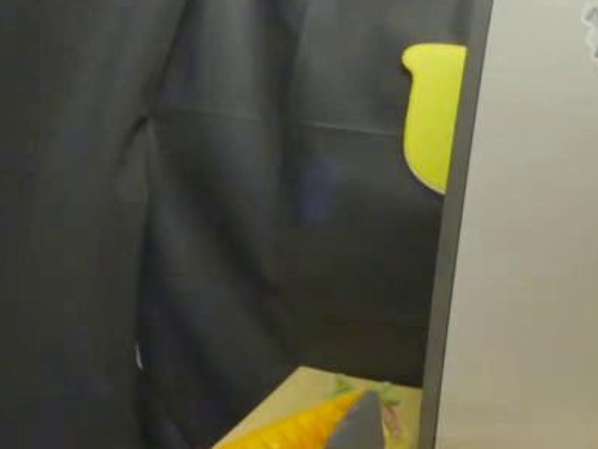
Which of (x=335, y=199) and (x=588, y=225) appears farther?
(x=335, y=199)

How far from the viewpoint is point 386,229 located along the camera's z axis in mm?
924

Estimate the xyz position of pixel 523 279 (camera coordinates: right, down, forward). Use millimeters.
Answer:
(189, 58, 392)

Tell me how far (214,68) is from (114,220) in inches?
15.14

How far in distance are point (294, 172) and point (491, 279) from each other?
1.986ft

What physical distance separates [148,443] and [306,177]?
79.2cm

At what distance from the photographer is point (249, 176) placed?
954 mm

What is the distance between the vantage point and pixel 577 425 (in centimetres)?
40.1

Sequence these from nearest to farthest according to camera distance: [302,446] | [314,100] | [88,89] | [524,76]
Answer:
1. [302,446]
2. [524,76]
3. [88,89]
4. [314,100]

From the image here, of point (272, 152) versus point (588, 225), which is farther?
point (272, 152)

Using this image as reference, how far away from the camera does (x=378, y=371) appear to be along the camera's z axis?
0.979m

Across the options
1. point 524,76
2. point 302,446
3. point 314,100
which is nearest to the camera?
point 302,446

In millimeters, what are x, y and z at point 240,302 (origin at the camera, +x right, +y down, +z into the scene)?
(-128, 179, 1007)

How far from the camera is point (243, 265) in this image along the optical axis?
992 millimetres

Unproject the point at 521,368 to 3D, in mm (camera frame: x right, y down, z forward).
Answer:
(192, 159, 408)

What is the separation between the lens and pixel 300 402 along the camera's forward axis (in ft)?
2.799

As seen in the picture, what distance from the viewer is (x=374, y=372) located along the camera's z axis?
3.227 feet

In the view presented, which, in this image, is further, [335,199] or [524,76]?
[335,199]

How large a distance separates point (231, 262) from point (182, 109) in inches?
13.73

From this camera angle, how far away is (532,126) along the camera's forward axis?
14.33 inches

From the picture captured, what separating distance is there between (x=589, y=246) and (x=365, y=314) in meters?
0.636

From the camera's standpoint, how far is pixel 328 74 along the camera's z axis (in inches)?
36.48

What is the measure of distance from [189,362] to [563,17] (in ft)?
3.265
